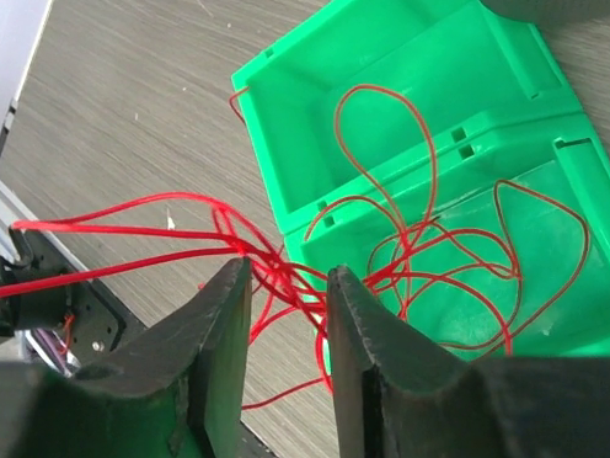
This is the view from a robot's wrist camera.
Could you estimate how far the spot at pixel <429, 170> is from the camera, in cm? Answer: ~28.4 centimetres
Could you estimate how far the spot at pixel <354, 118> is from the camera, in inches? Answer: ~15.6 inches
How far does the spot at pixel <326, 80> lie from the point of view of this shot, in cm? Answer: ~38.2 centimetres
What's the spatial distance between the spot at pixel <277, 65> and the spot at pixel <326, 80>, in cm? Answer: ~4.7 centimetres
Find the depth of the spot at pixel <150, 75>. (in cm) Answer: ~52.5 centimetres
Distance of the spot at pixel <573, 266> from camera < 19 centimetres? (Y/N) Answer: N
